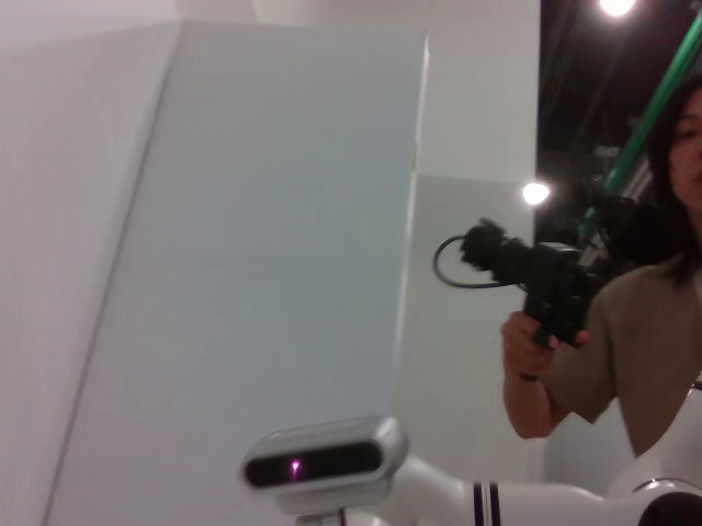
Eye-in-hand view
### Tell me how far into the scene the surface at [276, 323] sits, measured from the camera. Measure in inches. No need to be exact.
Approx. 33 inches

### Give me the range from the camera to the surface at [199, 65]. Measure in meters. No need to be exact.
Approx. 1.03 meters

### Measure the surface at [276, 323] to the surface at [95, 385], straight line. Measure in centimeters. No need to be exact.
Approx. 24 centimeters

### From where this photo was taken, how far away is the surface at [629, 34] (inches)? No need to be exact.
Approx. 138 inches

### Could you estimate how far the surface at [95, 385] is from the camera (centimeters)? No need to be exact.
Approx. 85 centimeters

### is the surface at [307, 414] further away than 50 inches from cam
No

